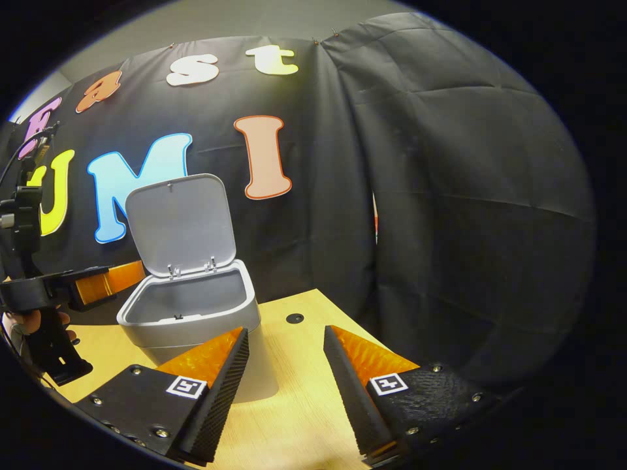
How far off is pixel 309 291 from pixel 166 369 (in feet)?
2.226

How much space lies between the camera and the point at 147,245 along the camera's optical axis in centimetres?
27.3

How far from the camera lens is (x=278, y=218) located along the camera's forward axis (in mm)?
624

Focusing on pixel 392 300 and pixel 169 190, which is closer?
pixel 169 190

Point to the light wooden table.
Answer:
(302, 405)

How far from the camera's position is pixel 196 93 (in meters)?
0.438

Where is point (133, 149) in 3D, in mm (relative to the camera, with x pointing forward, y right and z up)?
(377, -495, 289)

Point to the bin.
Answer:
(191, 313)

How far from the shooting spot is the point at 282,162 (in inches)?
23.59

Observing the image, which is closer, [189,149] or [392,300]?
[189,149]

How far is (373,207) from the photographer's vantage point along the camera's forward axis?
66.1 centimetres

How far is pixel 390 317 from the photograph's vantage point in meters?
0.641

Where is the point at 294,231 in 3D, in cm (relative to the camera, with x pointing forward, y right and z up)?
(66.3, -6.1, 1.3)

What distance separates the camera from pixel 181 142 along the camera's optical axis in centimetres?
44.0

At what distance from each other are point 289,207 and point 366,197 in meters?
0.250

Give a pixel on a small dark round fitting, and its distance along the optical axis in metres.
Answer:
(294, 318), 0.568 metres

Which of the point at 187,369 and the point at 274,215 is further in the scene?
the point at 274,215

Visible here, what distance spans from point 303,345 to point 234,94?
2.800 ft

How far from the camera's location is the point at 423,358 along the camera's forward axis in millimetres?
523

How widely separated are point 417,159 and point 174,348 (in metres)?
0.673
